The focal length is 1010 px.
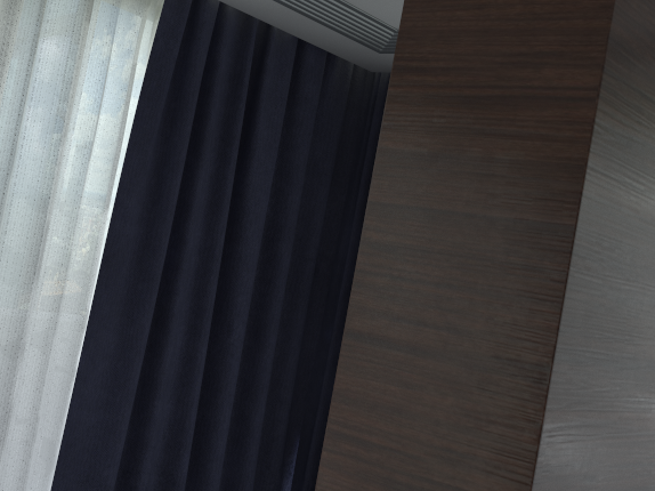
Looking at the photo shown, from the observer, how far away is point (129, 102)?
3142mm

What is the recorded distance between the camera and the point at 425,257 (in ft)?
6.94

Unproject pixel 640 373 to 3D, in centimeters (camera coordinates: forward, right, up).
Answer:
(227, 70, -29)

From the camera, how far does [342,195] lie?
13.3 feet

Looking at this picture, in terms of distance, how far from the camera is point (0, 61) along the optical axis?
9.05 feet

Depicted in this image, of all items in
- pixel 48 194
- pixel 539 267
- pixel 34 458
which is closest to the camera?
pixel 539 267

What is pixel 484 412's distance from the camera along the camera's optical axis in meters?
1.98

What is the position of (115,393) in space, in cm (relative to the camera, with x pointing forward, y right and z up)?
(325, -68, -47)

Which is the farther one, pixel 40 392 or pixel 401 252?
pixel 40 392

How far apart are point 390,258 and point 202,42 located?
1.45 m

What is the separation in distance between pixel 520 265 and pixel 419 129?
0.39 meters

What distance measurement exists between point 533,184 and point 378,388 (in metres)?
0.54

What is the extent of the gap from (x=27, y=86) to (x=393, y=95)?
1.20 metres

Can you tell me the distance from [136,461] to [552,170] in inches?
77.8

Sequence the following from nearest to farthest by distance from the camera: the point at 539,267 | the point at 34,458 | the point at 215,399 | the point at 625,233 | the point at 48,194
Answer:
the point at 539,267 < the point at 625,233 < the point at 48,194 < the point at 34,458 < the point at 215,399

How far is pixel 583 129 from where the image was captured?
6.35ft

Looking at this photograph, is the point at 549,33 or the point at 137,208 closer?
the point at 549,33

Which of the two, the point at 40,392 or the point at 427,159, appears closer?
the point at 427,159

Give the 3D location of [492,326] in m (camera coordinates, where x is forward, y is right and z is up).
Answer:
(2.00, 0.33, -0.16)

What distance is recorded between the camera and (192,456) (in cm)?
362

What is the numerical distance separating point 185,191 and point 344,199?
0.85 meters

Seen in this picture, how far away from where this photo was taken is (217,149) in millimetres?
3483

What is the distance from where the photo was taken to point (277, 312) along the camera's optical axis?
12.4 feet
